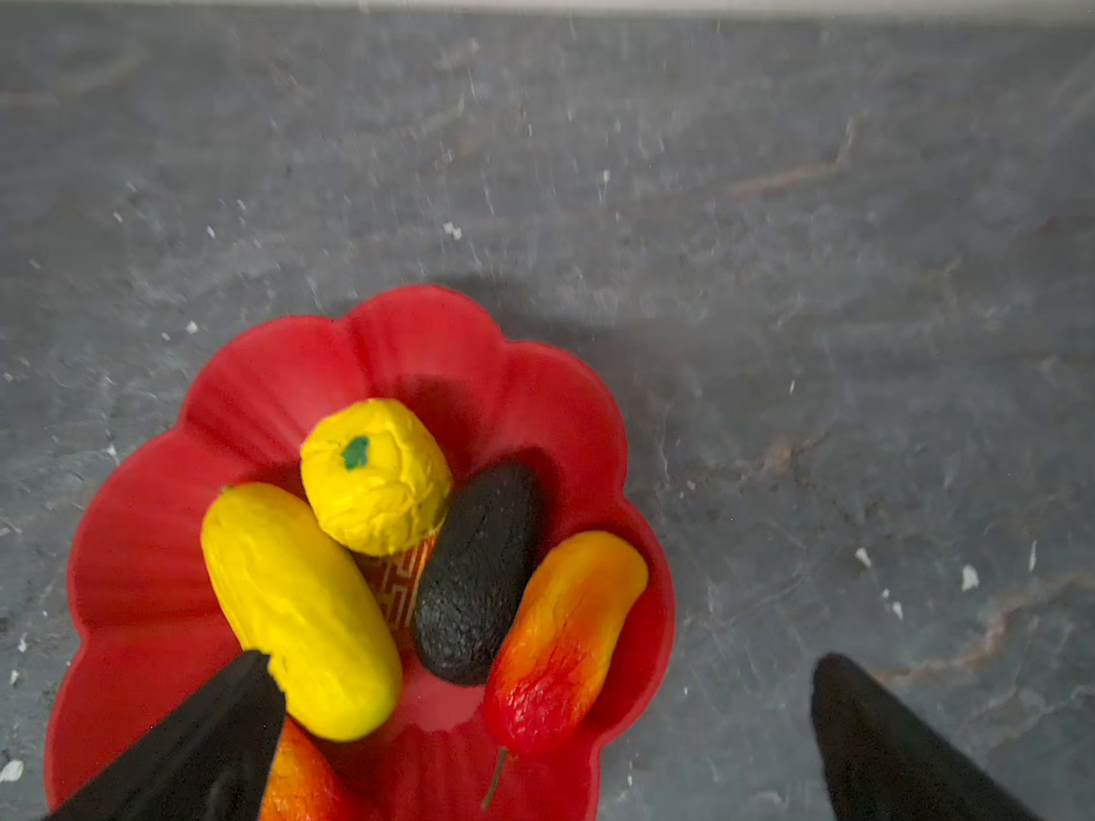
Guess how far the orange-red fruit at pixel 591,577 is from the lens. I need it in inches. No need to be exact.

The depth is 8 in.

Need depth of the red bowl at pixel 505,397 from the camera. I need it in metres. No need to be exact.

0.28 m.

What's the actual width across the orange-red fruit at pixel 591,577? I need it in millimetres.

Maybe 38 mm.

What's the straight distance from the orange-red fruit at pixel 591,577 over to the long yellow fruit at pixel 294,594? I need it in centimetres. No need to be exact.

It comes to 12 cm.

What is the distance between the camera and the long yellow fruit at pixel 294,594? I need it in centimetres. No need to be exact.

22 cm, roughly.

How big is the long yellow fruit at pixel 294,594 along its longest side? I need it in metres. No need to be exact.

0.12 m end to end.

